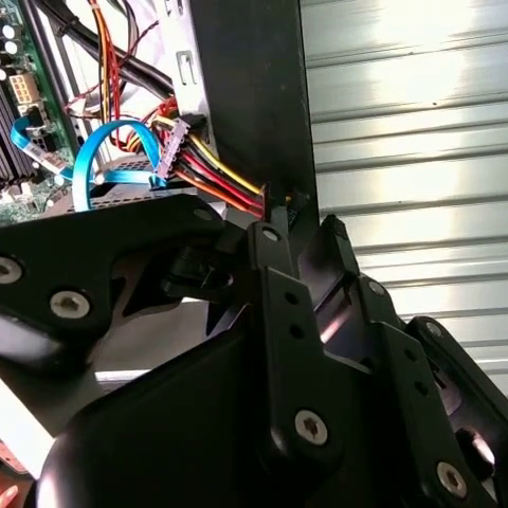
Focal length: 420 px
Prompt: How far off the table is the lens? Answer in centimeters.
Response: 32.8 centimetres.

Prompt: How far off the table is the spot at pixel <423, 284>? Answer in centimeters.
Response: 0.0 centimetres.

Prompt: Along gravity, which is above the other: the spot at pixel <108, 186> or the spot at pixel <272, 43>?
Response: The spot at pixel <272, 43>.

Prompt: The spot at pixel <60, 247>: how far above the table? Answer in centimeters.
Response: 26.3 centimetres.

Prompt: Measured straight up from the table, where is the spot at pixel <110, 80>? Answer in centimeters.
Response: 7.4 centimetres.

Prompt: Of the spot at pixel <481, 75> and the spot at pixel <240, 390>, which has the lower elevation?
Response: The spot at pixel <481, 75>.

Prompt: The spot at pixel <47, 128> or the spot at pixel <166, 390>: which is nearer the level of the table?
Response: The spot at pixel <47, 128>.

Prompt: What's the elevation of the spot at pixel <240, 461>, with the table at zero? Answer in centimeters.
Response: 29.0 centimetres.

